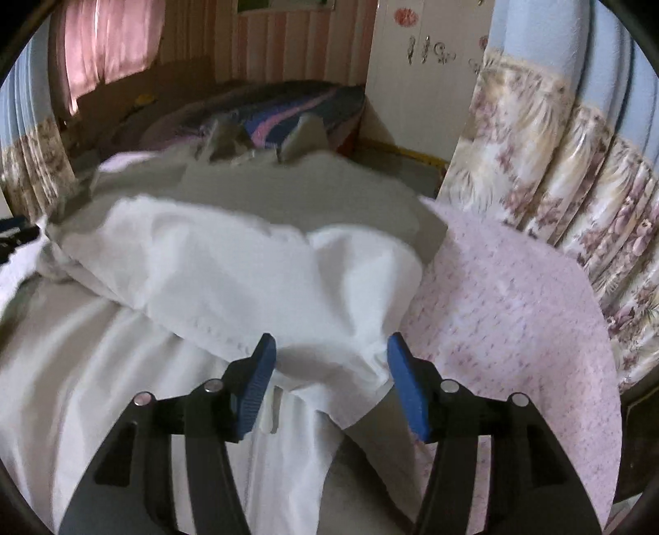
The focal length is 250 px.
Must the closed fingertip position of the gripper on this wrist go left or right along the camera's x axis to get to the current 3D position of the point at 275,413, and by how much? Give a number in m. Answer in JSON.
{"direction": "left", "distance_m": 0.033}

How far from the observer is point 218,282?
13.8 centimetres

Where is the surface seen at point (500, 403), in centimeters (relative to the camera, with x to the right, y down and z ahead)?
(6.1, 4.8, 6.7)

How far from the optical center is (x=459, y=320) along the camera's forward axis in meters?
0.190

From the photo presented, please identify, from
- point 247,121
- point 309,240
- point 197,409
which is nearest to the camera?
point 197,409

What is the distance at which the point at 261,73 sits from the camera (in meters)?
2.356

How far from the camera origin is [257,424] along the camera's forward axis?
0.121 metres

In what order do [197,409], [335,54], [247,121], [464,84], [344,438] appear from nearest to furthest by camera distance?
[197,409], [344,438], [247,121], [464,84], [335,54]

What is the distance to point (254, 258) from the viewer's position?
0.140 metres

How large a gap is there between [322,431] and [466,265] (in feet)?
0.682

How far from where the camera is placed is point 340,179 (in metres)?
0.251

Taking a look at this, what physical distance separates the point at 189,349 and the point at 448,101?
244.0 centimetres

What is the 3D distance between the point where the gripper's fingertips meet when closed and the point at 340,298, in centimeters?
2.3

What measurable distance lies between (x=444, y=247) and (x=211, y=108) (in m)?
1.759

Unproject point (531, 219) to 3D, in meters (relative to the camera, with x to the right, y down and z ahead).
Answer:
(0.300, -0.076, 0.287)

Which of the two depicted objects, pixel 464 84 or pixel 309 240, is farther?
pixel 464 84

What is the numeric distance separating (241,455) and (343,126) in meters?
1.524

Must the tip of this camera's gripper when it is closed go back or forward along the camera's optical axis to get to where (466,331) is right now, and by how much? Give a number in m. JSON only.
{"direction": "forward", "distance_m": 0.055}

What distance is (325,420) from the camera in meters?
0.123

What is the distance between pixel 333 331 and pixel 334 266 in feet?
0.119

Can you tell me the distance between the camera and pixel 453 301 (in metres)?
0.204

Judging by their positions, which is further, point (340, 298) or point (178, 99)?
point (178, 99)

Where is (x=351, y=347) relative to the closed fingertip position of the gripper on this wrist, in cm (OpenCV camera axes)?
(1.0, 0.4, 0.1)

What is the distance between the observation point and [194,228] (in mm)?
146

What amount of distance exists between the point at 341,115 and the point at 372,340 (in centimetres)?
150.2

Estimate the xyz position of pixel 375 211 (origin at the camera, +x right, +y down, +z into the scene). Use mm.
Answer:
(37, -49, 205)
